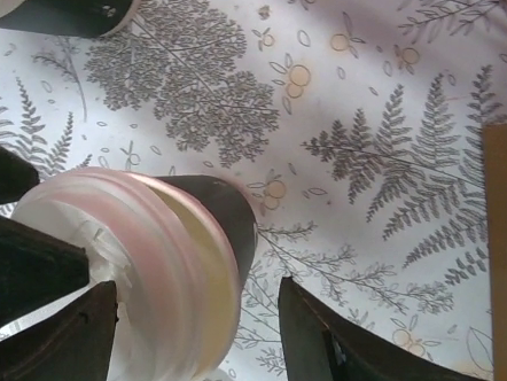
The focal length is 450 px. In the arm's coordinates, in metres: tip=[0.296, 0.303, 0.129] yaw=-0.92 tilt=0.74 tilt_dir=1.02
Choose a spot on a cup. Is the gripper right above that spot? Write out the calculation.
Cup: pixel (238, 219)
Spot straight below the gripper: (196, 291)
Gap right in the picture ~ -0.009 m, after correcting for the viewing angle (in raw pixels, the point is right of the landing spot)
Gap up in the picture ~ 0.009 m
Picture right, in the arm's axes = (cos(yaw), sin(yaw)) = (cos(-0.92), sin(-0.92)) = (0.606, -0.796)
Picture up, in the arm's axes = (-sin(yaw), cos(yaw)) = (0.796, 0.606)
Move = gap right * picture right + gap up * picture up = -0.009 * (0.606, -0.796) + 0.009 * (0.796, 0.606) = (0.002, 0.013) m
Target = tip + move = (0.296, 0.303) + (0.002, 0.013) = (0.298, 0.316) m
Length of the move = sqrt(0.002**2 + 0.013**2) = 0.013 m
Lined up (within 0.02 m)? 0.013 < 0.02, so yes
